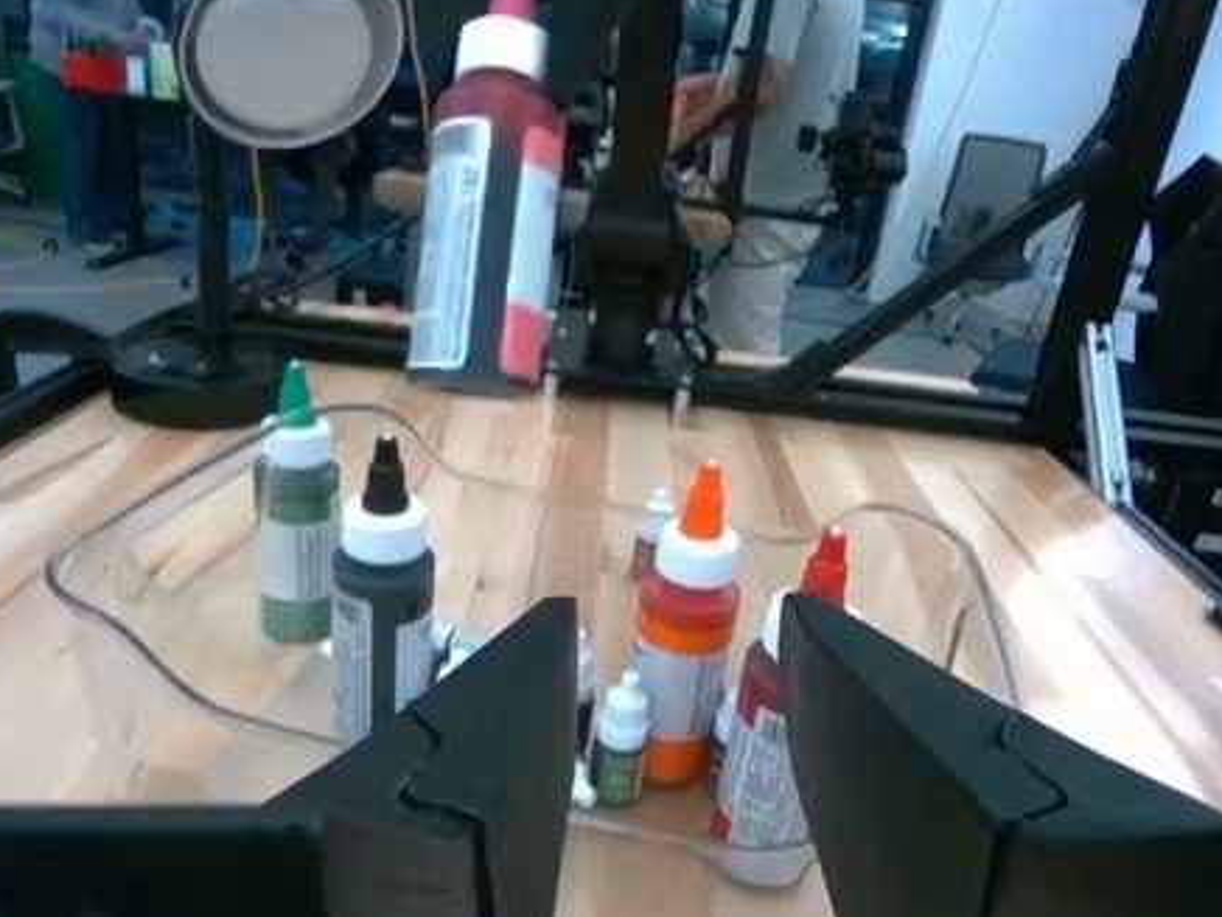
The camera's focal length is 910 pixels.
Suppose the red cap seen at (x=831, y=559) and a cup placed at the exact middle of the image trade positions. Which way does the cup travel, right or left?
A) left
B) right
B) right

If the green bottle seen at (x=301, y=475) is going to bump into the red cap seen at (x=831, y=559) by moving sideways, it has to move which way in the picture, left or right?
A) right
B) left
A) right

